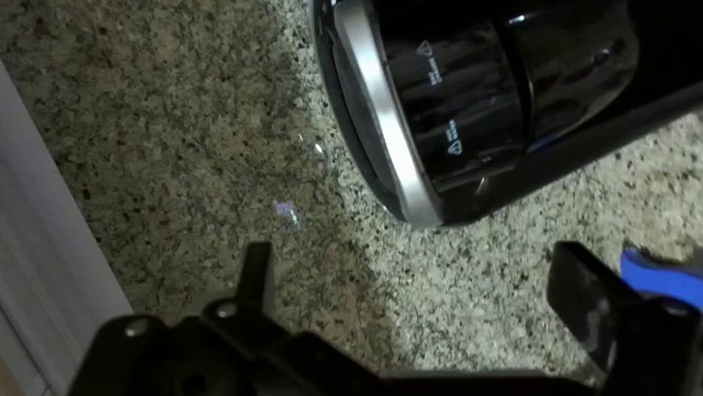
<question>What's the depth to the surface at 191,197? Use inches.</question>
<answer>I'd estimate 21.7 inches.</answer>
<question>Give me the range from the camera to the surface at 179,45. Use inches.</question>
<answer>It's 20.7 inches away.</answer>
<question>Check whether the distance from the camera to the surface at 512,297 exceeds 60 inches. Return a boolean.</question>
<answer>false</answer>
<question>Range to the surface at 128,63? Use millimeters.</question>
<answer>Around 515 millimeters.</answer>
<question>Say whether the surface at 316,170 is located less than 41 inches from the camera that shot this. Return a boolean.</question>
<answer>true</answer>
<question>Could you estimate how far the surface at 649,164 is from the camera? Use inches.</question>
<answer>It's about 22.1 inches away.</answer>
